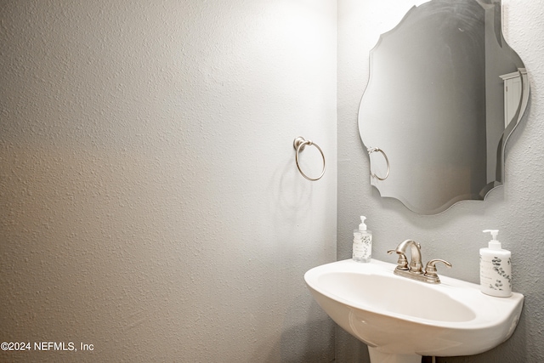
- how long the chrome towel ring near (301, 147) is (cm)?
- Approximately 17.1 cm
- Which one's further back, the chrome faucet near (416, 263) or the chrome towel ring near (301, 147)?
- The chrome towel ring
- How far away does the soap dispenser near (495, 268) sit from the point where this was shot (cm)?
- Approximately 92.2 cm
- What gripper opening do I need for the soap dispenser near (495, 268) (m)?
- Approximately 0.080 m
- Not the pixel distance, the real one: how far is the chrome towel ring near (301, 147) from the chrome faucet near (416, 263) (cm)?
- Approximately 53.7 cm
